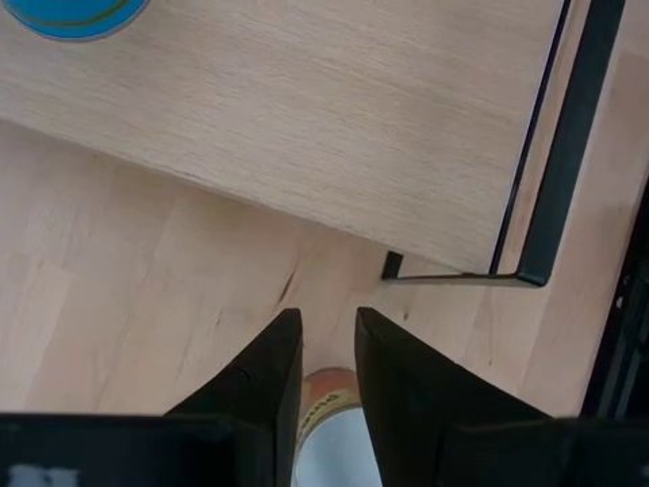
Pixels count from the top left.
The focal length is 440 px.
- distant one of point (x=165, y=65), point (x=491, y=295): point (x=491, y=295)
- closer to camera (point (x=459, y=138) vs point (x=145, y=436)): point (x=145, y=436)
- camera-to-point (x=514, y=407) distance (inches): 2.5
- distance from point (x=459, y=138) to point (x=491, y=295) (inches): 7.2
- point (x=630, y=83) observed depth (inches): 14.4
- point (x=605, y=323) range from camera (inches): 13.7
